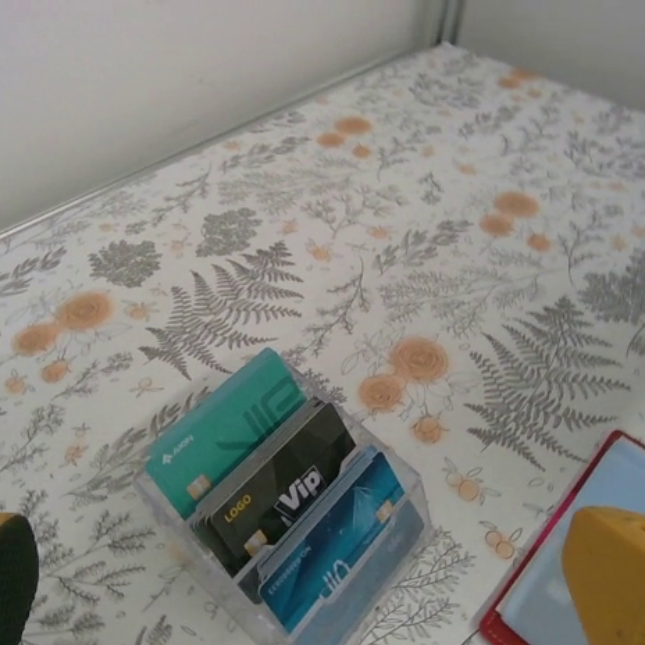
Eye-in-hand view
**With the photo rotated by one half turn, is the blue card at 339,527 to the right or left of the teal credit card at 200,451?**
Left.

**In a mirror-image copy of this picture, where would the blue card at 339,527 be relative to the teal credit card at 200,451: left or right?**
Left.

